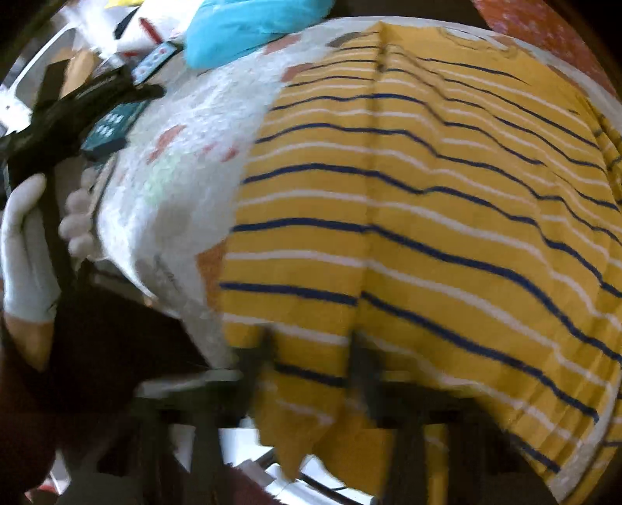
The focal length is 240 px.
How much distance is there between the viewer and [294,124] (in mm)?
147

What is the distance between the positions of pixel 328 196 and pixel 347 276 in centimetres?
4.4

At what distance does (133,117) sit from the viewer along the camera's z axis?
404 millimetres

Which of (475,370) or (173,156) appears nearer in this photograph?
(475,370)

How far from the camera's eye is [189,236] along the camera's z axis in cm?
18.6

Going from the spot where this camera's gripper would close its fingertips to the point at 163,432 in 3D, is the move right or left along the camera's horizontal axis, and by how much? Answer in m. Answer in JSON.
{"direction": "left", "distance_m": 0.043}

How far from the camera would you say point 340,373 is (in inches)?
3.86

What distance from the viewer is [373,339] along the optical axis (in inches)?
4.05

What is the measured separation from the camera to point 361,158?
121 millimetres

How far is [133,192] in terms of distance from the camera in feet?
0.88

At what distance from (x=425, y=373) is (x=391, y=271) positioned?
0.166 feet

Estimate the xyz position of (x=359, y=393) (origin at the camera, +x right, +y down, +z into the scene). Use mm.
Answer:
(19, 45, 75)

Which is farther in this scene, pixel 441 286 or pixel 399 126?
pixel 399 126

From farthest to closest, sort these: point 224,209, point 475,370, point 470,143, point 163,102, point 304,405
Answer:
point 163,102, point 224,209, point 470,143, point 304,405, point 475,370

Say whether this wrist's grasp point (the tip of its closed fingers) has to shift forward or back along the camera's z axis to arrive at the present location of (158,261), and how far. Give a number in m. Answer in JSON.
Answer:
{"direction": "forward", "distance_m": 0.066}

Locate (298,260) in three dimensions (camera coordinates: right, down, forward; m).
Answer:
(-0.004, -0.004, 0.115)

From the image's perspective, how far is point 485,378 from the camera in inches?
2.91

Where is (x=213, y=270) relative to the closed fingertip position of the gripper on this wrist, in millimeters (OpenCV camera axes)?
(-70, -34, 38)

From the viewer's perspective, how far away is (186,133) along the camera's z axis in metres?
0.28

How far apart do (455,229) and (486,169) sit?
5.8 cm

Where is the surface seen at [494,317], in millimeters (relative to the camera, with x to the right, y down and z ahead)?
(85, 22, 82)

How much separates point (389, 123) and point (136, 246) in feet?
0.90

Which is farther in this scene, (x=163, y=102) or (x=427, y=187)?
(x=163, y=102)

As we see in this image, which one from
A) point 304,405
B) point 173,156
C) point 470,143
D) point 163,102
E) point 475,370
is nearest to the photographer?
point 475,370

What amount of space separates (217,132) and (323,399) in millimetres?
290

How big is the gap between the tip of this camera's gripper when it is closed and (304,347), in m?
0.03

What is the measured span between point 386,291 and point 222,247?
4.78 inches
